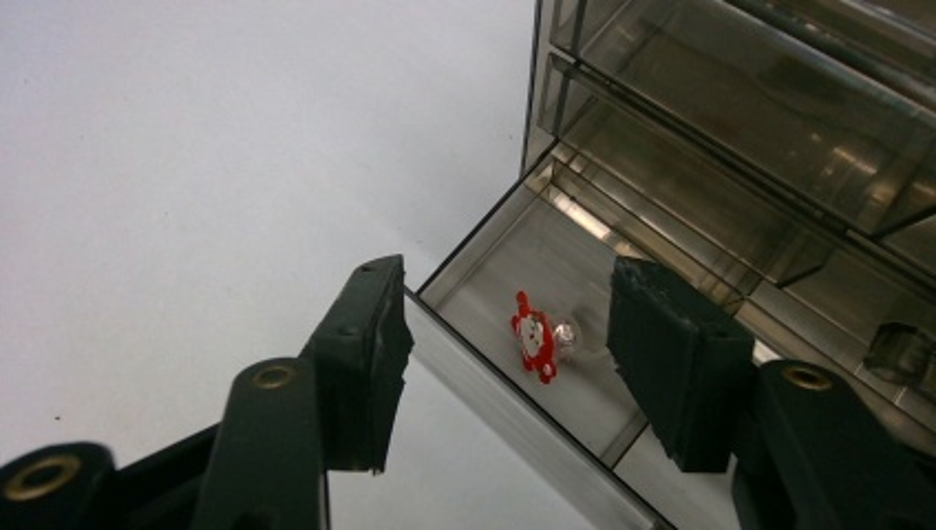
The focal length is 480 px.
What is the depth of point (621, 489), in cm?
14.4
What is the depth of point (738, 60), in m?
0.081
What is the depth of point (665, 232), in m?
0.142
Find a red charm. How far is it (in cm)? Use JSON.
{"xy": [530, 325], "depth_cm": 14.2}
